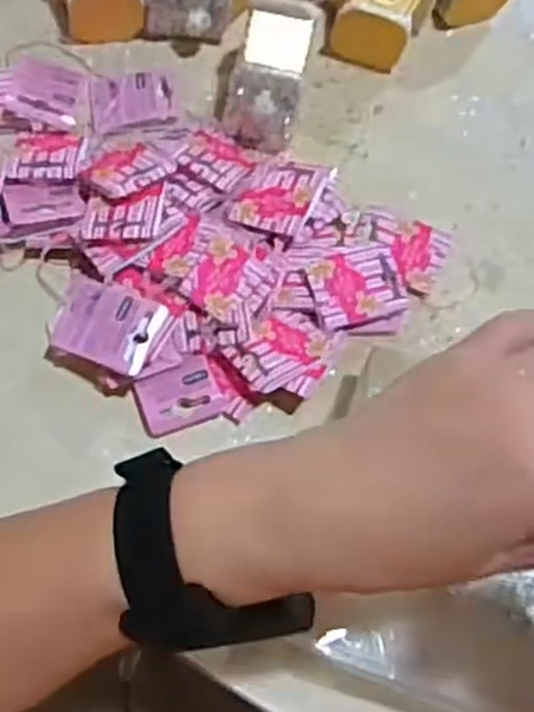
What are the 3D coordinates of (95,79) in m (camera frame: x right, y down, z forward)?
(-0.117, -0.186, 0.559)

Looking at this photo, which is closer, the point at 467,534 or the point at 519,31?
the point at 467,534

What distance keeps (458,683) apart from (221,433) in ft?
0.612

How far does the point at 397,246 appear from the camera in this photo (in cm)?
53.7

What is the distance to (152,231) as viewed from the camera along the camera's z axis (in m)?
0.481

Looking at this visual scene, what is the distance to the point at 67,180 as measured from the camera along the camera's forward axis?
508mm

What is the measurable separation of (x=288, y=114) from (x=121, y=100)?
4.46 inches

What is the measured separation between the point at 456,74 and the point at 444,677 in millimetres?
404

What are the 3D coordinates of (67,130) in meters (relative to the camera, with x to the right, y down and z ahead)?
(-0.131, -0.148, 0.537)

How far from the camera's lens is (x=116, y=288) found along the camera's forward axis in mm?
478

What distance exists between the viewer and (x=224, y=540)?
285mm

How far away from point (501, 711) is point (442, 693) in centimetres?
3.3

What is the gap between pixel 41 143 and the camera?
52.7 cm

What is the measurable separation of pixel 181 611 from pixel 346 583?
64mm

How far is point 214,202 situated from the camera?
51.6 centimetres

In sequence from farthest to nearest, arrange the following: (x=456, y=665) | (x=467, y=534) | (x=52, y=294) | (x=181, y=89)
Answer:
(x=181, y=89)
(x=52, y=294)
(x=456, y=665)
(x=467, y=534)

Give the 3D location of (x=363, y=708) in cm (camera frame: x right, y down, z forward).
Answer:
(5.1, 18.7, 43.5)

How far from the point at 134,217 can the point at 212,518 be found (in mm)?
248

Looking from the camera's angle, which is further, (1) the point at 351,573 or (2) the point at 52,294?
(2) the point at 52,294

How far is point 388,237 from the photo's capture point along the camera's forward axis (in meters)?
0.540

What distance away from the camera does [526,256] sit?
0.559 meters

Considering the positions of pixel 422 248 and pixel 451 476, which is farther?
pixel 422 248

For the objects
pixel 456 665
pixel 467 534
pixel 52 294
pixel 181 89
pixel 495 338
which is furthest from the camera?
pixel 181 89
